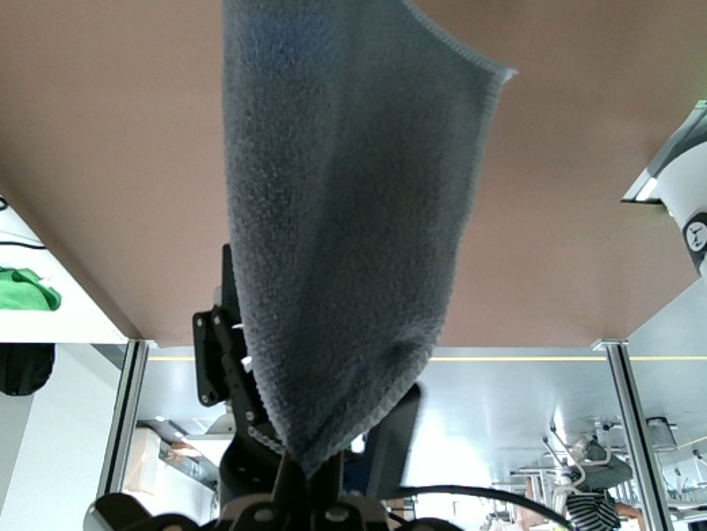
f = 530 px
Question: distance from camera to the fuzzy grey-blue microfibre towel at x=341, y=216 in cm? Number only.
Answer: 16

Question: Which one's nearer, point x=262, y=73 or point x=477, y=298?
Answer: point x=262, y=73

Question: i need the depth for point x=415, y=41
Report lengths in cm. Number only.
Answer: 17

Question: What distance separates point x=10, y=243 from the camera in cm? Number only.
Answer: 86

